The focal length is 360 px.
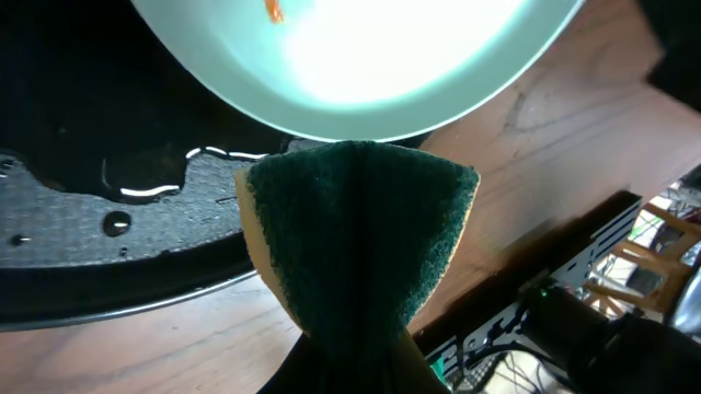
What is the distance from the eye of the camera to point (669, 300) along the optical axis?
149.9 centimetres

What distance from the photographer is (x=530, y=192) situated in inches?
13.06

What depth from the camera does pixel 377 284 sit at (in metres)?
0.072

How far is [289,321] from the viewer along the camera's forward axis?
0.242 meters

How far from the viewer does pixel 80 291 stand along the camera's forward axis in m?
0.154

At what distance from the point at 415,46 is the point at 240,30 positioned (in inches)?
3.34

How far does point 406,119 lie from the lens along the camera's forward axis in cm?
18.0

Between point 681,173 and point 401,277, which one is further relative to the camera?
point 681,173

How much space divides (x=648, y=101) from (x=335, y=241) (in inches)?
18.07

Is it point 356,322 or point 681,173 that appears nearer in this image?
point 356,322

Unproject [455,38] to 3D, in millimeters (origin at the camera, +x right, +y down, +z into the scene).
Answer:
(51, -80, 177)

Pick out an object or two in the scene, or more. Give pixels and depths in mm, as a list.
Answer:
- folded sponge (356, 236): 74 mm

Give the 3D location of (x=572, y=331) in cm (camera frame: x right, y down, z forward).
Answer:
(20.0, 12.2, 32.2)

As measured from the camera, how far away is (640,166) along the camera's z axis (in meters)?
0.440

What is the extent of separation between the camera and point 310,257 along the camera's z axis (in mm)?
72

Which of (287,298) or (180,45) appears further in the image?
(180,45)

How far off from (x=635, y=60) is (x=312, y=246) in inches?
15.81

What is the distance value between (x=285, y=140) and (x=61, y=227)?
103 millimetres
